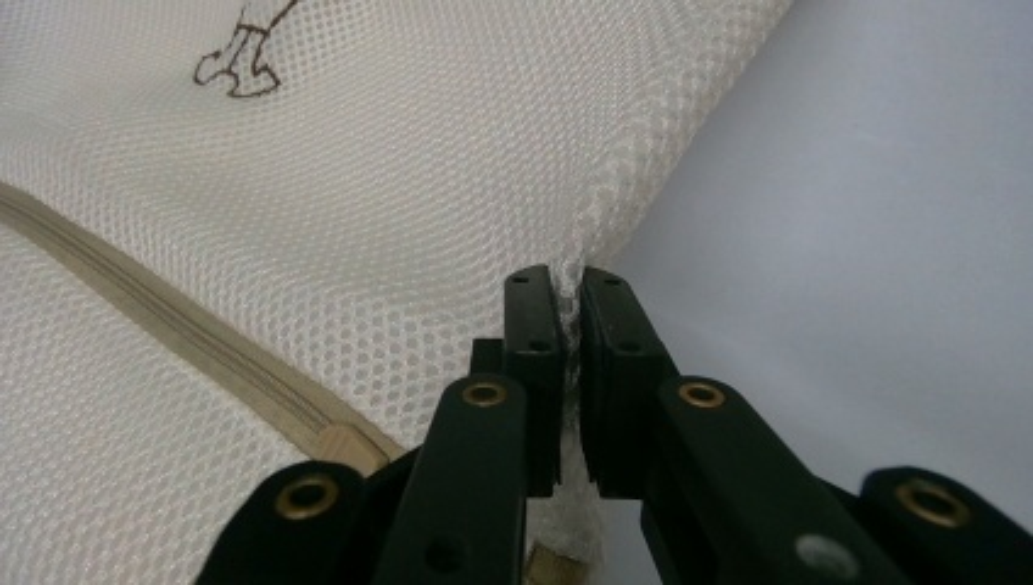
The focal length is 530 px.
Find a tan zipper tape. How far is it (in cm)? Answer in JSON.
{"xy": [298, 408], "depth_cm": 11.9}
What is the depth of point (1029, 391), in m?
0.121
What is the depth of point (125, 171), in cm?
19.4
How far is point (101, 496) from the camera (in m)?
0.122
